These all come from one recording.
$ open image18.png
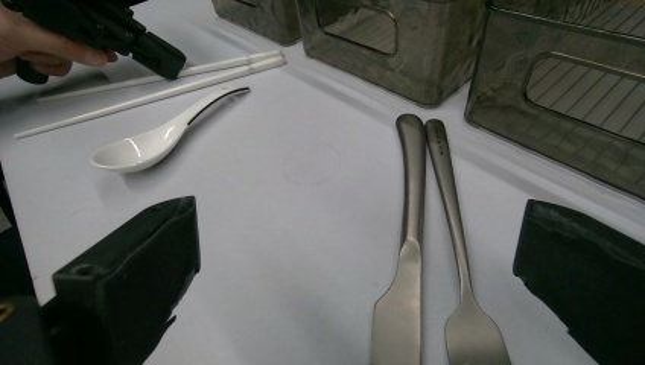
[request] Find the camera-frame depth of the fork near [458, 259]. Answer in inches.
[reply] 6.3 in.
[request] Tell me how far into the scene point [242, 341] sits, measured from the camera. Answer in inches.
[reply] 5.9 in.
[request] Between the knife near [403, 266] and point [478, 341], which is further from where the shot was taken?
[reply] The knife near [403, 266].
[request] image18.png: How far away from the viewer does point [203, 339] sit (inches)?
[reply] 6.0 in.
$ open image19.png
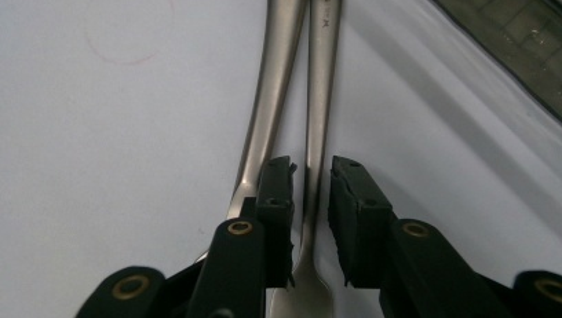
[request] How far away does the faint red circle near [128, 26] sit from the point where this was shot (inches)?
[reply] 4.9 in.
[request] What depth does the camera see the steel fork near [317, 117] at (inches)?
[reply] 4.5 in.
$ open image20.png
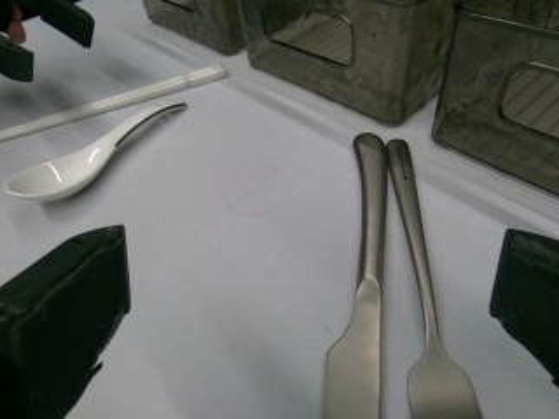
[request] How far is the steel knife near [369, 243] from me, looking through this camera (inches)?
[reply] 7.2 in.
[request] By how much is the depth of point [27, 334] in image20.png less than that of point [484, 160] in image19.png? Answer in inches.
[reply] 2.3 in.
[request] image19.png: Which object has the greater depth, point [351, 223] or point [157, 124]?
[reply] Point [157, 124].
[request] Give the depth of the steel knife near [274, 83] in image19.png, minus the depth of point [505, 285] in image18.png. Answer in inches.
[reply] -1.3 in.
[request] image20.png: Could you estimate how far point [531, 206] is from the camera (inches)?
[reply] 7.4 in.
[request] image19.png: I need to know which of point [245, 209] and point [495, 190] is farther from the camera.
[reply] Point [495, 190].
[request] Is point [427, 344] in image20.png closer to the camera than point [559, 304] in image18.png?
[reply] No.
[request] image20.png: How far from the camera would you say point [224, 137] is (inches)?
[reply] 10.2 in.
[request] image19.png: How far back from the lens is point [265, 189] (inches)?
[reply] 3.1 in.
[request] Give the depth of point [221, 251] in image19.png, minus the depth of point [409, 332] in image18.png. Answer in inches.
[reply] -3.2 in.
